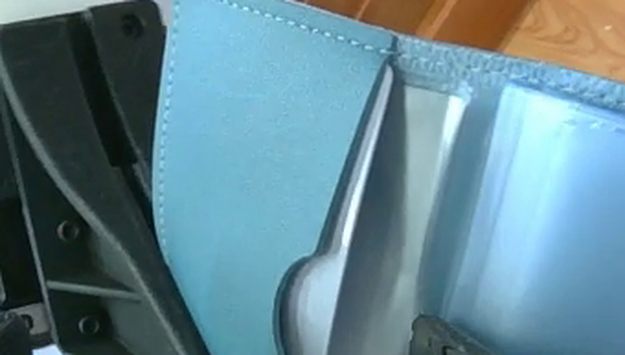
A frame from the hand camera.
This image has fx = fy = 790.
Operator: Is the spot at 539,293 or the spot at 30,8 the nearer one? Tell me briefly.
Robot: The spot at 539,293, I think.
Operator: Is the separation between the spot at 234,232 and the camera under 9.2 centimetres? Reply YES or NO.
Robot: NO
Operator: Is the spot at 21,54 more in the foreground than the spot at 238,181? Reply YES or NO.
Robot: NO
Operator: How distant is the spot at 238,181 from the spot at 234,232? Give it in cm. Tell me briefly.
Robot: Roughly 1.2 centimetres.
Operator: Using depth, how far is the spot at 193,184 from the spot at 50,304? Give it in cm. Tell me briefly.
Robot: Best guess: 8.9 centimetres.
